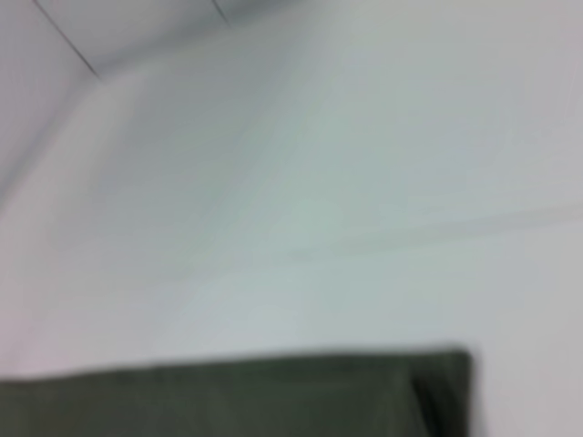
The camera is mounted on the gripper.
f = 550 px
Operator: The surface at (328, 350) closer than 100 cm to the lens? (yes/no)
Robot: Yes
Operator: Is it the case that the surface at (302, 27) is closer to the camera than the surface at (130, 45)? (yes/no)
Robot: Yes
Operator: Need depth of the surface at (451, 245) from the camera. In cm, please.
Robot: Approximately 44.2 cm
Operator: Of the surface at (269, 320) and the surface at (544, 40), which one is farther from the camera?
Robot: The surface at (544, 40)
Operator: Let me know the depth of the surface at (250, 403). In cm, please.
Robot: Approximately 43.5 cm
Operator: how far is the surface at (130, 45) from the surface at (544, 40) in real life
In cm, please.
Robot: Approximately 85.3 cm
